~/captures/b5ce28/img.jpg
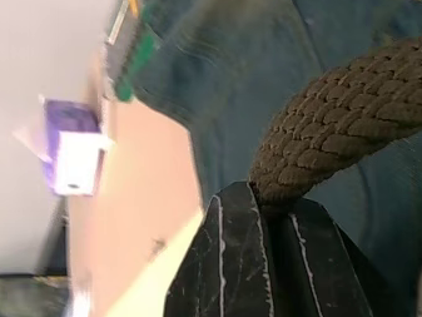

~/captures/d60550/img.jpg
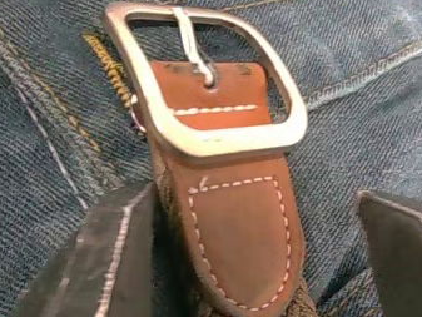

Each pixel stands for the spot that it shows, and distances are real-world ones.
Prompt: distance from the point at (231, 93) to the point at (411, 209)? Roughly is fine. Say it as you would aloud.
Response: Five centimetres

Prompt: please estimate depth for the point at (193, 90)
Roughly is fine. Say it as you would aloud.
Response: Eleven centimetres

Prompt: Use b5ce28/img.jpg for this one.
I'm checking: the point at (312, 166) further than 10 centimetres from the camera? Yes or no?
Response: No

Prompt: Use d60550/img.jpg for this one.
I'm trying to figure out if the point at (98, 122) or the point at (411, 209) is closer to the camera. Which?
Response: The point at (411, 209)

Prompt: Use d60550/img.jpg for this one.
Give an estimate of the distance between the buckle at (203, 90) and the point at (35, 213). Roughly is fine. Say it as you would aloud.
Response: Four centimetres

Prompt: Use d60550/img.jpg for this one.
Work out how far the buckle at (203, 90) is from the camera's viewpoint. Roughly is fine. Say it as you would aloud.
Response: Eleven centimetres

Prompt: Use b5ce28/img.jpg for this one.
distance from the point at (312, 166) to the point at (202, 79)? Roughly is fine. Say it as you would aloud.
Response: Thirty-one centimetres

